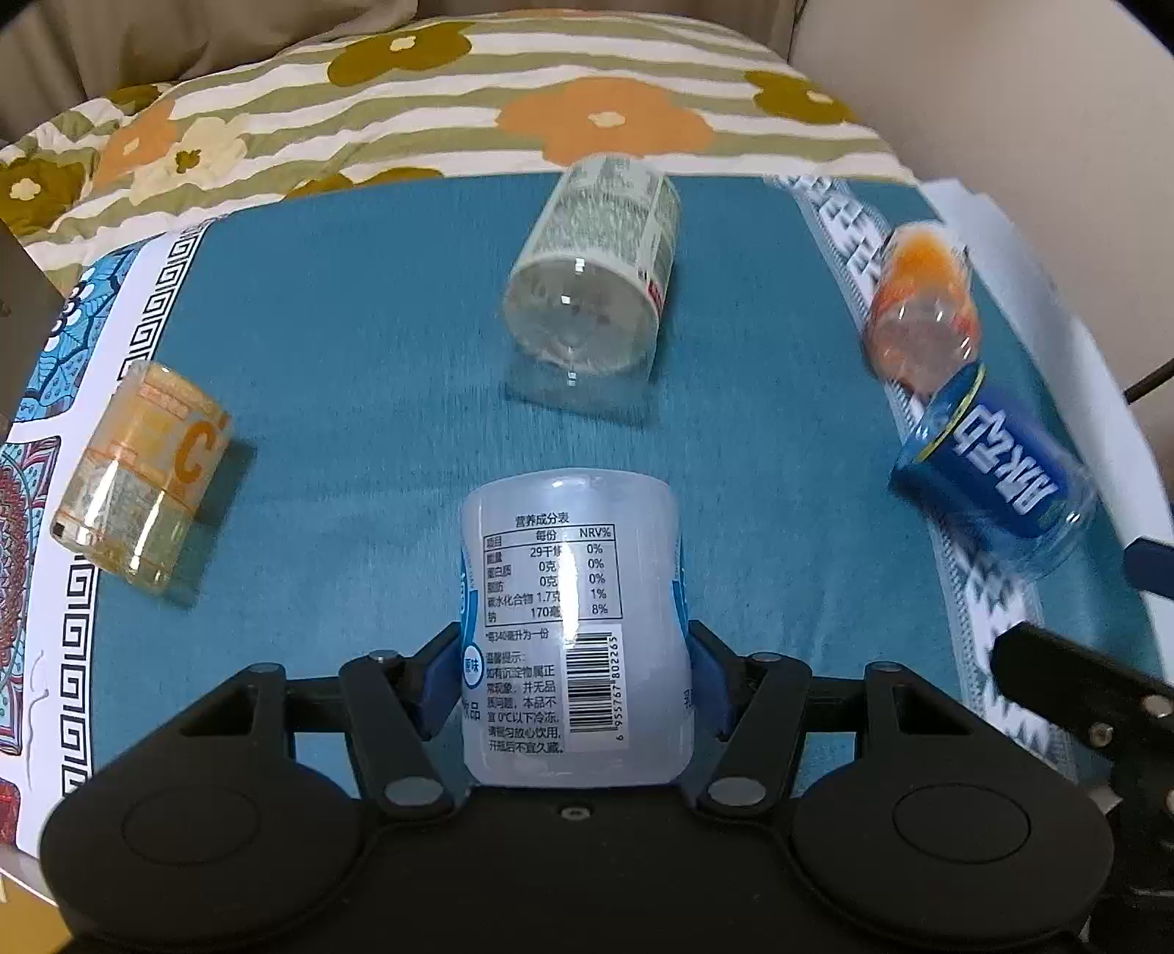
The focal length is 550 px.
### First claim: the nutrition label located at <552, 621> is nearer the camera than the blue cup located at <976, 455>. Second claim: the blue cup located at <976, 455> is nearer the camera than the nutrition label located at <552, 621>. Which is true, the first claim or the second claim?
the first claim

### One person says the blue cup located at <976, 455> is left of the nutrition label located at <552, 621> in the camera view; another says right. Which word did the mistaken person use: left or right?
left

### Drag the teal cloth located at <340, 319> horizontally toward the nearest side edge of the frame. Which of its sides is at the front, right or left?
left

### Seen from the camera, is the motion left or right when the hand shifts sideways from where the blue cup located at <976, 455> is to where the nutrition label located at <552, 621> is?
left

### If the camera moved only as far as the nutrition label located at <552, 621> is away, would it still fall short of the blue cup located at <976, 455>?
yes

